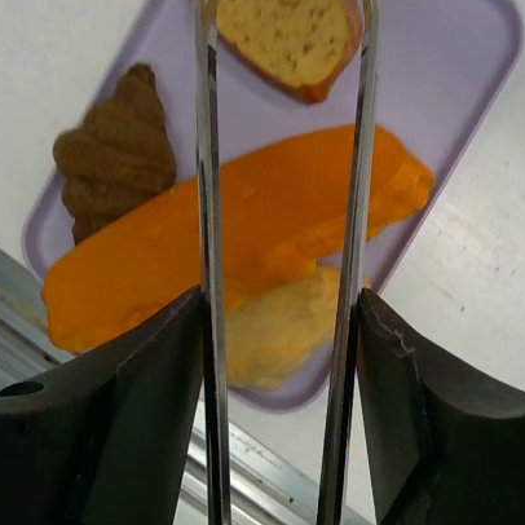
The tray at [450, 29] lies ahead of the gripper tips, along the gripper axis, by 0.230 m.
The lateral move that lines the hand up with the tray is 0.099 m to the right.
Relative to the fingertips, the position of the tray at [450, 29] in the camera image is higher.
